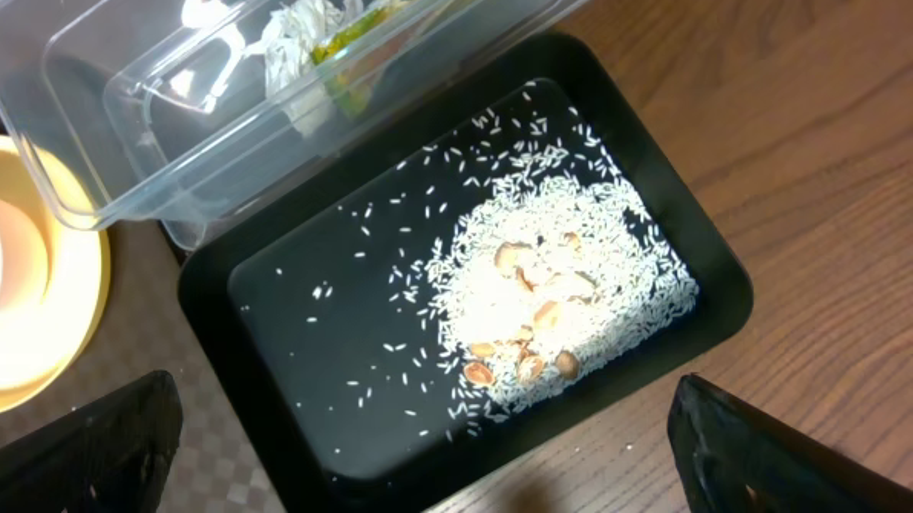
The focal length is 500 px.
measured depth of the napkin at (293,39): 29.6 cm
gap fingertips the black tray at (302,362): 23.3 cm
the napkin at (293,39) horizontal offset from tool tip: Left: 7.6 cm
